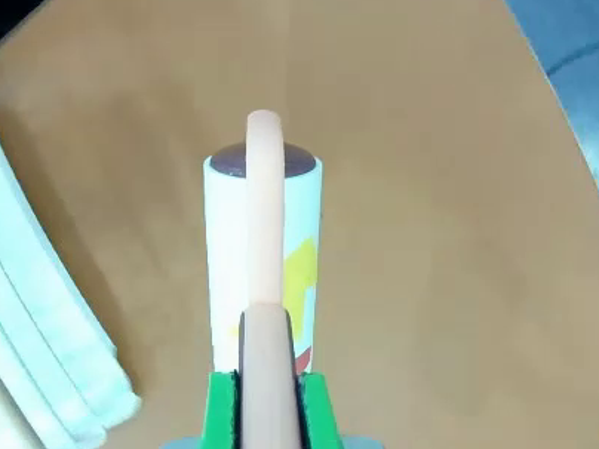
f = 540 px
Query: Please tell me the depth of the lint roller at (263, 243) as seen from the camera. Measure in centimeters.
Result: 17.3 cm
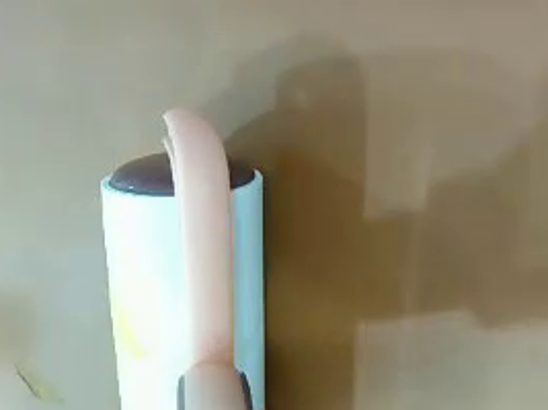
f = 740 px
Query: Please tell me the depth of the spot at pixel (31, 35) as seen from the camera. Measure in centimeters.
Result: 28.7 cm
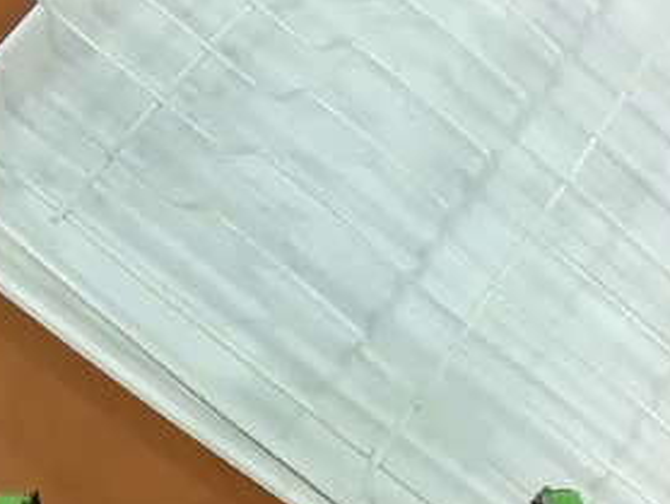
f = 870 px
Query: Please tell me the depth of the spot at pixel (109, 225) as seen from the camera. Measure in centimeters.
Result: 29.3 cm
